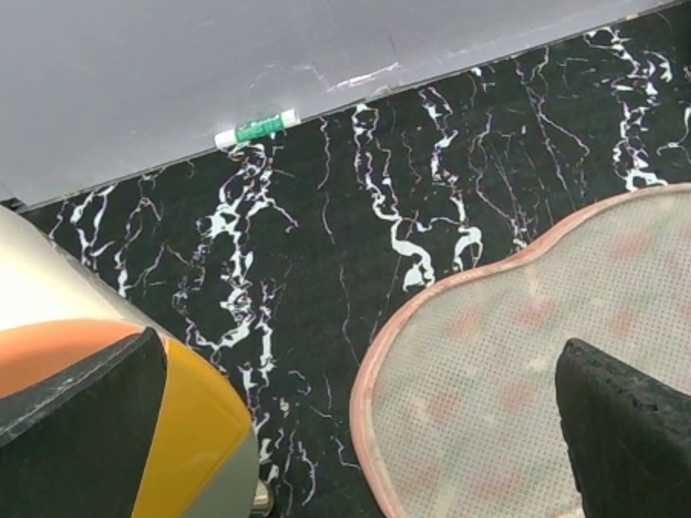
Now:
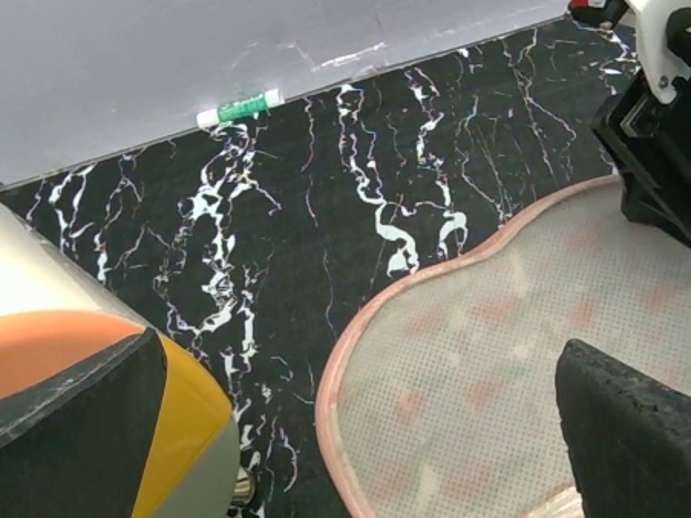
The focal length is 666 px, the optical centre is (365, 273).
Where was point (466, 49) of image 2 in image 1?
[479, 68]
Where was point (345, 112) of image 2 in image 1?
[360, 131]
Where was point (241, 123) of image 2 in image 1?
[258, 143]
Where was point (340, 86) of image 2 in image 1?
[355, 106]
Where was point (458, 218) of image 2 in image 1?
[473, 233]
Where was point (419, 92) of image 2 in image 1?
[433, 111]
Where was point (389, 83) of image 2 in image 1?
[404, 102]
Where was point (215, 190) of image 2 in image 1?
[233, 209]
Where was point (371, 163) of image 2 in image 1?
[386, 180]
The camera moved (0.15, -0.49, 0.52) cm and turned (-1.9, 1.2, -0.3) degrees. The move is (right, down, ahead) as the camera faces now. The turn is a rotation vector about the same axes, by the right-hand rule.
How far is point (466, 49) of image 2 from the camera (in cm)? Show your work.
In image 1: (479, 68)
Lens distortion: small
With the camera's turn undone = (479, 68) rotated by (1.9, -1.2, 0.3) degrees = (467, 45)
Disparity in y = 45 - 49 = -4 px, too small to triangulate
Depth by eye ≈ 56.0 cm
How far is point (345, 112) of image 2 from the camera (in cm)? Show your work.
In image 1: (360, 131)
Lens distortion: small
With the camera's turn undone = (360, 131) rotated by (1.9, -1.2, 0.3) degrees = (347, 108)
Disparity in y = 108 - 112 = -4 px, too small to triangulate
Depth by eye ≈ 56.0 cm
